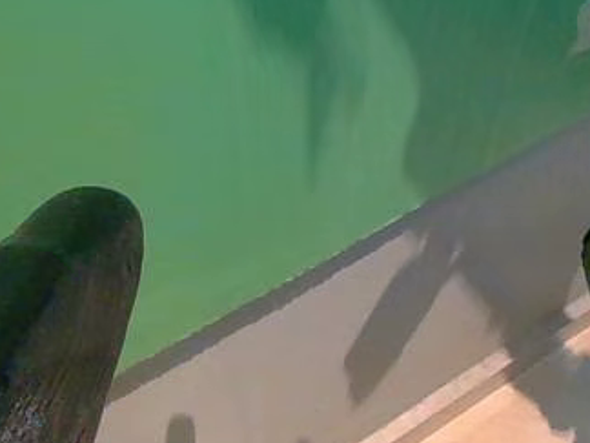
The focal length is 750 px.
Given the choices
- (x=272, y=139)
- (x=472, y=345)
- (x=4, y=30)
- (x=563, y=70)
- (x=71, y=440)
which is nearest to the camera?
(x=71, y=440)

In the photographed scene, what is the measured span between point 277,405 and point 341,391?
8.4 cm

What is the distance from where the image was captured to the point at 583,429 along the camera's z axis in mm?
849

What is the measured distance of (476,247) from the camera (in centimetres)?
49.7

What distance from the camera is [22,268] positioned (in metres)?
0.075

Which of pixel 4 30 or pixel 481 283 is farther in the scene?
pixel 481 283

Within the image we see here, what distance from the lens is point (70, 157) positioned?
0.667 feet

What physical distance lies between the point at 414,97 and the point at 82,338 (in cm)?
22.1

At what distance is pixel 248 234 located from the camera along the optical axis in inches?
11.37

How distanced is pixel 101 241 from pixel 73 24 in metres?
0.102

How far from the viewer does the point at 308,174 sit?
28.2 centimetres

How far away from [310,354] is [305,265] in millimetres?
155

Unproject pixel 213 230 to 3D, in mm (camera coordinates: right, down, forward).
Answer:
(-30, 3, 274)

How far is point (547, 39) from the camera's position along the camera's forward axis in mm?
306

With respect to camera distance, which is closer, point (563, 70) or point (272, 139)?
point (272, 139)

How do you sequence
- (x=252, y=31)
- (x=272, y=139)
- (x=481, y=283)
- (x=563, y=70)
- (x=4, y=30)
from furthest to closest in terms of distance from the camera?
(x=481, y=283), (x=563, y=70), (x=272, y=139), (x=252, y=31), (x=4, y=30)

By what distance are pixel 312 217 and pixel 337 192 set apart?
0.016m

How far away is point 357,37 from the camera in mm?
233

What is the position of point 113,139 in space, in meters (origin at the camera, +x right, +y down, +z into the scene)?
(-0.050, -0.023, 0.207)

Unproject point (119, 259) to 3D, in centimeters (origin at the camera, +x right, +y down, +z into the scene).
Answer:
(-2.1, 0.5, 9.2)

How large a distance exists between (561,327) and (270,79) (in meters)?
0.740

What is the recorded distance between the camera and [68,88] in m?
0.185

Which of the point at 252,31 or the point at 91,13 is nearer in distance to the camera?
the point at 91,13
